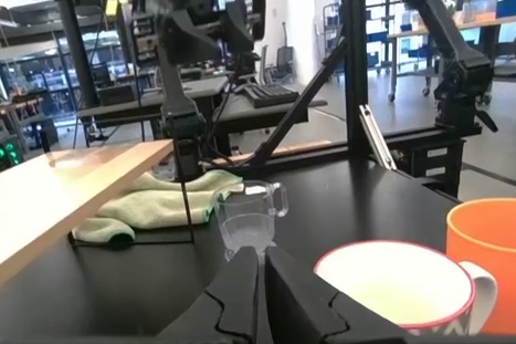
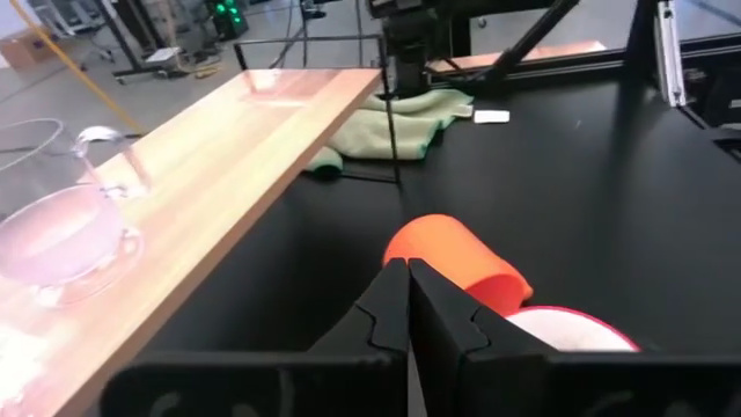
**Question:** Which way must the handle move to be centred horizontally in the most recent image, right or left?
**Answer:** Right

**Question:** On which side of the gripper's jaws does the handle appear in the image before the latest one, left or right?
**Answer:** Right

